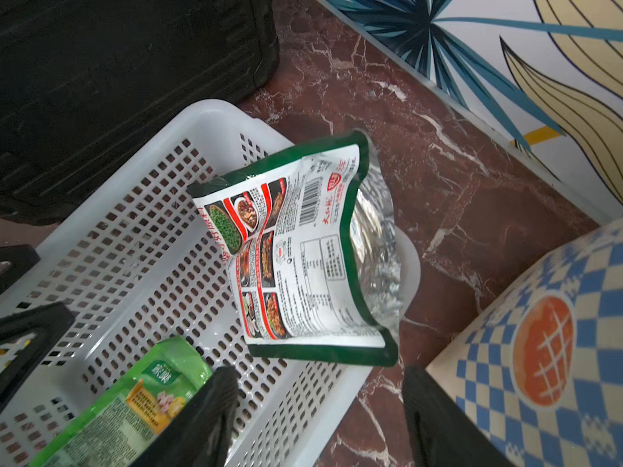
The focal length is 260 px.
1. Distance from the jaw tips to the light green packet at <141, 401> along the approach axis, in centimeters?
9.0 centimeters.
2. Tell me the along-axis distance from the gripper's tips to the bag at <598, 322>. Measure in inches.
0.8 inches.
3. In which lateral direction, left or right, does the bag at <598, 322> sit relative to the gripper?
Right.
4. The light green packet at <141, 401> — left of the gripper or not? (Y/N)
Y.
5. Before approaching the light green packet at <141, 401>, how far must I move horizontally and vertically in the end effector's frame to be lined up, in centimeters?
16.9 centimeters to the left, then 15.9 centimeters down.
